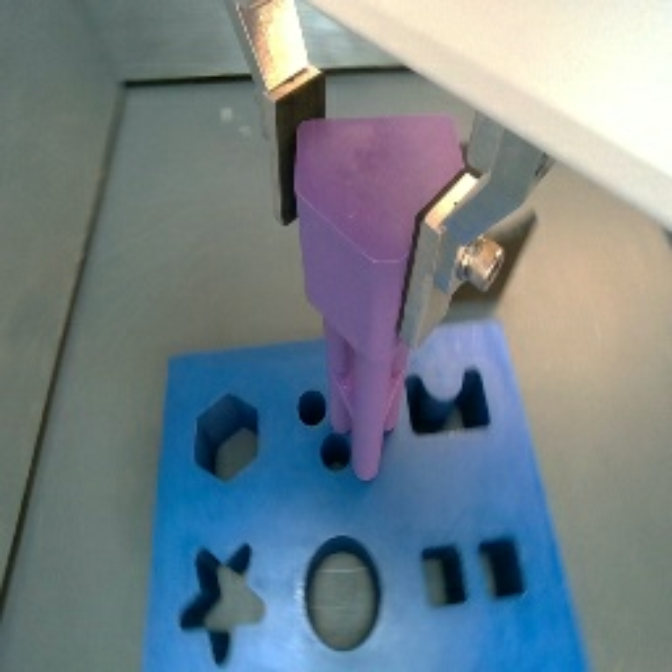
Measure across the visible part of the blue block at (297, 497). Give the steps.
Actual size ≈ 22.3 cm
Edges: (158, 497), (542, 497)
Size in pixels = 542 − 158 = 384 px
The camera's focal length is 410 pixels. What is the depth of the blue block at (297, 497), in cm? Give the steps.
Distance from the camera = focal length × actual size / size in pixels = 410 × 22.3 / 384 = 23.8 cm
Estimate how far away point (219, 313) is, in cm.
34.3
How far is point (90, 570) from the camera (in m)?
0.27
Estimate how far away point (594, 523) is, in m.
0.28
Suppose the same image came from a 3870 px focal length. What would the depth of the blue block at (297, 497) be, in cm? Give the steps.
Distance from the camera = focal length × actual size / size in pixels = 3870 × 22.3 / 384 = 224.7 cm
